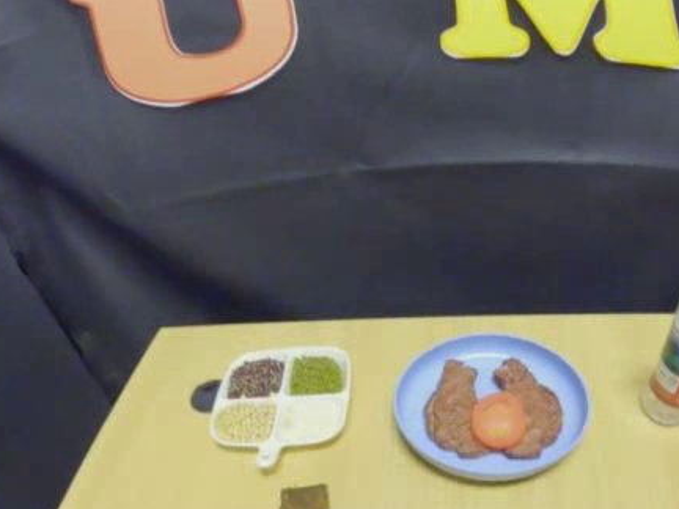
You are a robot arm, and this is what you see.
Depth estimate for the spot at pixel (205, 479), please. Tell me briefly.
It's roughly 46.9 centimeters from the lens.

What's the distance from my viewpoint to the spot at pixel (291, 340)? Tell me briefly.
68.4 centimeters.

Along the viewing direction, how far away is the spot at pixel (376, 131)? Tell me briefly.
The camera is 67.7 centimeters from the spot at pixel (376, 131).

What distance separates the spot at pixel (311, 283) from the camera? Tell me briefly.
The depth is 78.9 centimeters.

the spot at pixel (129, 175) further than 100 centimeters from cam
No

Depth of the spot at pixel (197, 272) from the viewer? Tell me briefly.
That's 79.3 centimeters.

